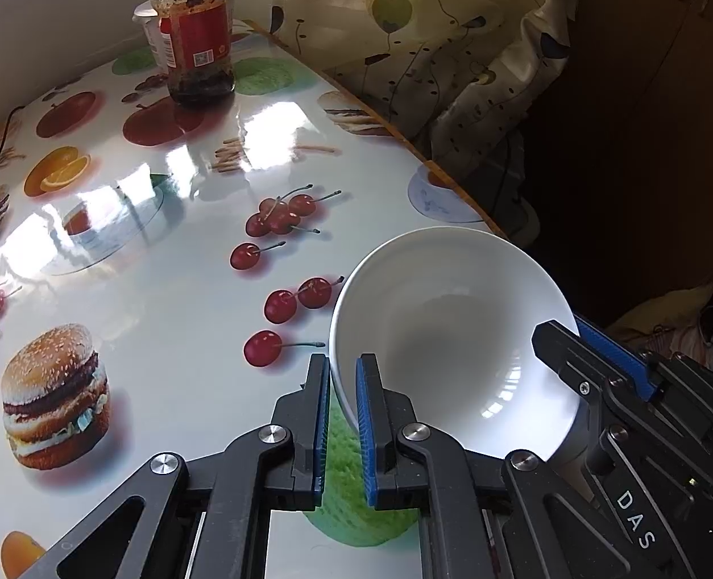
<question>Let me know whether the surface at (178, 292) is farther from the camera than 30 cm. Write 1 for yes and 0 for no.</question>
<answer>0</answer>
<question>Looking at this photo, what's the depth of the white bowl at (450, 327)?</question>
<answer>16.3 cm</answer>
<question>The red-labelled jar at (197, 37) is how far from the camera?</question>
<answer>20.2 cm</answer>
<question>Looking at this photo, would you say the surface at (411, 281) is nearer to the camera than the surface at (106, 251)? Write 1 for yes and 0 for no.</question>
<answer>1</answer>
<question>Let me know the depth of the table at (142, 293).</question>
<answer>17.8 cm</answer>
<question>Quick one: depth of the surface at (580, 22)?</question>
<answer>47.6 cm</answer>
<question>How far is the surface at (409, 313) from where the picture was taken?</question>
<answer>15.7 cm</answer>
